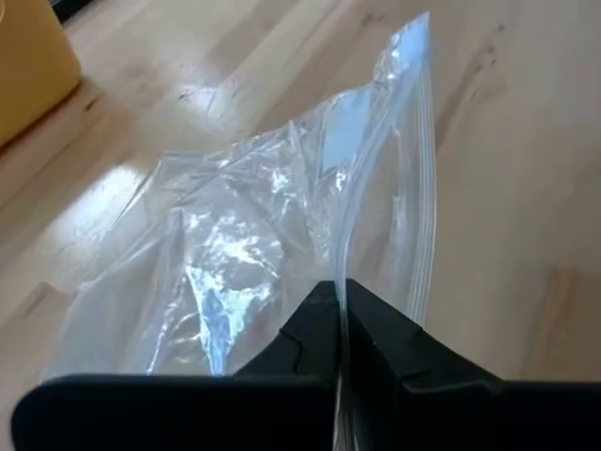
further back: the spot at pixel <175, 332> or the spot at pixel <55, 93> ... The spot at pixel <55, 93>.
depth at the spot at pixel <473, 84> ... 25 cm.
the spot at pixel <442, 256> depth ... 18 cm.
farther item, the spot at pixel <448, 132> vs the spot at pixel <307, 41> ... The spot at pixel <307, 41>.
